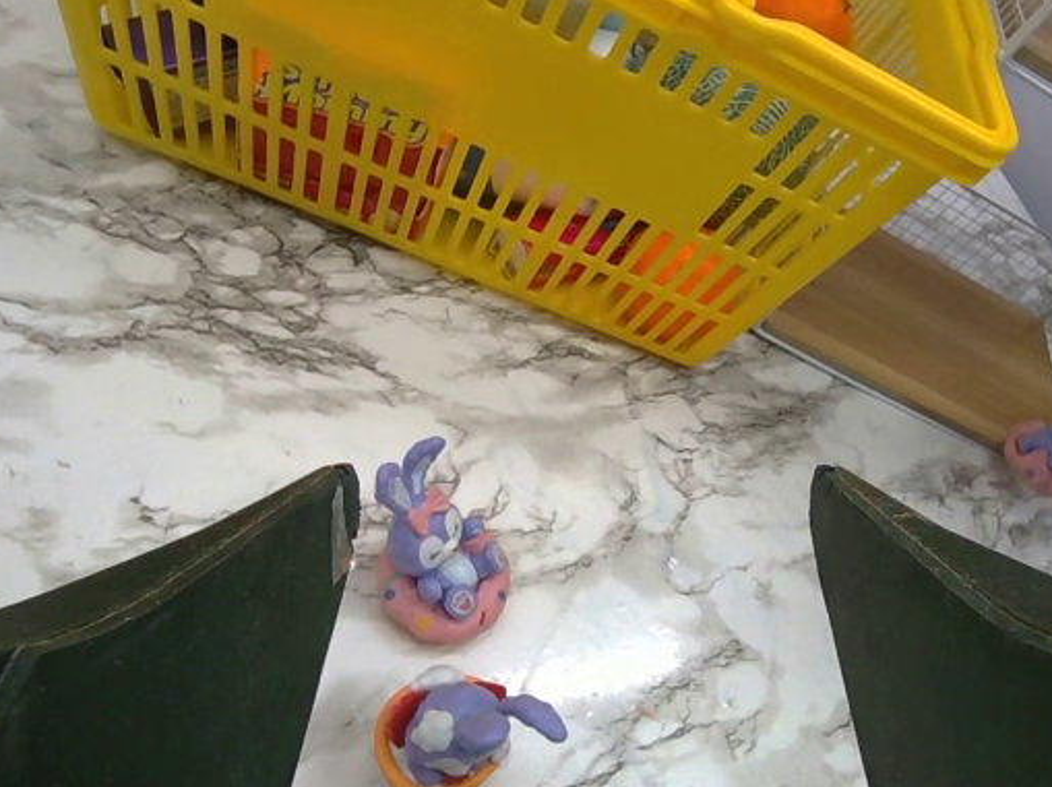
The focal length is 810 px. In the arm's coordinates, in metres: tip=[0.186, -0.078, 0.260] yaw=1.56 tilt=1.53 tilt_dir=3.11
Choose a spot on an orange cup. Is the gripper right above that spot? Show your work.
Orange cup: at (391, 767)
Where the gripper would land: (372, 740)
Error right in the picture ≈ 0.009 m
Error up in the picture ≈ -0.008 m
Picture right, in the arm's axes = (cos(yaw), sin(yaw)) = (cos(1.56), sin(1.56)) = (0.011, 1.000)
Picture up, in the arm's axes = (-sin(yaw), cos(yaw)) = (-1.000, 0.011)
Move = error right * picture right + error up * picture up = 0.009 * (0.011, 1.000) + (-0.008) * (-1.000, 0.011) = (0.008, 0.009) m
Target = tip + move = (0.186, -0.078) + (0.008, 0.009) = (0.194, -0.069) m
Distance to move = sqrt(0.008^2 + 0.009^2) = 0.012 m
Lined up (within 0.02 m)? 0.012 < 0.02, so yes
